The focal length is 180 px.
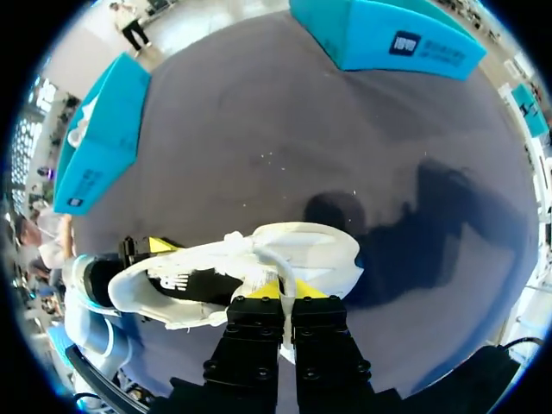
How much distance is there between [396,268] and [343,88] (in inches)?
10.29

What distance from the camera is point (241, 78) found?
236mm

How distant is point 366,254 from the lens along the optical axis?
0.654 feet

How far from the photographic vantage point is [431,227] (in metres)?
0.19

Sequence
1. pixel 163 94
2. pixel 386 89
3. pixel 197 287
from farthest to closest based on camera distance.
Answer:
pixel 163 94, pixel 386 89, pixel 197 287

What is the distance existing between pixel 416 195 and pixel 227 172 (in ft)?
0.82

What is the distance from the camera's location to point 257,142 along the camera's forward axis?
22.3cm

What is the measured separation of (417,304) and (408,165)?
0.635 feet

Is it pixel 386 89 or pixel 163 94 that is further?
pixel 163 94

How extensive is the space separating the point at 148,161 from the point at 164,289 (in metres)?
0.22

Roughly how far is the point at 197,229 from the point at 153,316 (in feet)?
0.45

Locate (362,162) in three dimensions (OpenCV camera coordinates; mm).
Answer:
(92, -61, 206)

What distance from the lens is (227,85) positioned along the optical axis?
0.24 metres

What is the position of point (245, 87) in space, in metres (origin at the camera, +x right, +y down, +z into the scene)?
(-0.068, -0.197, 0.233)

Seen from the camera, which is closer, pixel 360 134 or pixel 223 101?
pixel 360 134

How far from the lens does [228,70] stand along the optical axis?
0.24 metres

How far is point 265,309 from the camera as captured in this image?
8.1 centimetres

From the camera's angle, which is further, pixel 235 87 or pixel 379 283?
pixel 235 87

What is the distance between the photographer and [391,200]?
0.652 ft

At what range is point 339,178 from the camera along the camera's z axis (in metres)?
0.21

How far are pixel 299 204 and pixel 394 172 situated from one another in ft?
0.43

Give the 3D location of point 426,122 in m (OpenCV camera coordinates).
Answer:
(0.217, -0.141, 0.197)

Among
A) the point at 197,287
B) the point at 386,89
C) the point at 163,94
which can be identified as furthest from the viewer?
the point at 163,94
